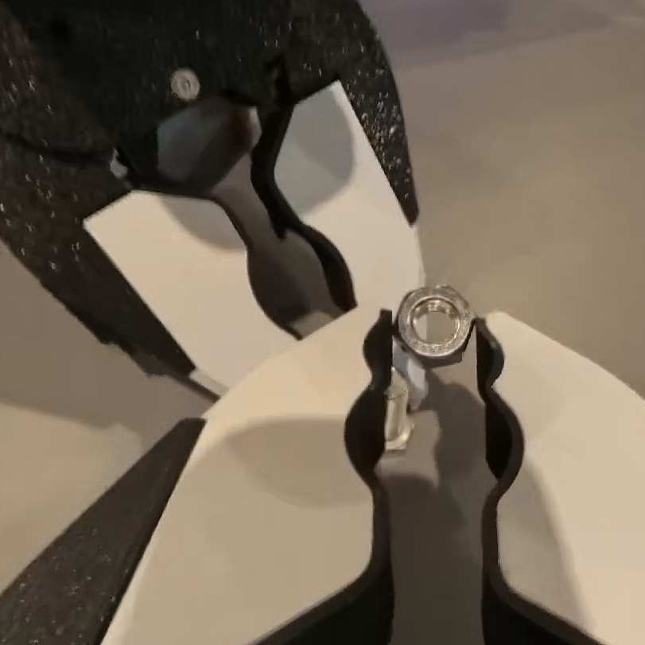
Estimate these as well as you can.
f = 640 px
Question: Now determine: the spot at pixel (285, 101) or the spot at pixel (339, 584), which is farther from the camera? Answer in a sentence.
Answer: Between the spot at pixel (285, 101) and the spot at pixel (339, 584), the one lying at greater depth is the spot at pixel (285, 101).

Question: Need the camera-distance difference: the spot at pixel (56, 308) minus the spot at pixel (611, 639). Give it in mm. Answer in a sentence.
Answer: The extra depth of the spot at pixel (56, 308) over the spot at pixel (611, 639) is 168 mm.

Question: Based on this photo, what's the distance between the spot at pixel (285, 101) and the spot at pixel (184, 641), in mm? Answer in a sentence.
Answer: Going straight from the spot at pixel (285, 101) to the spot at pixel (184, 641) covers 127 mm.

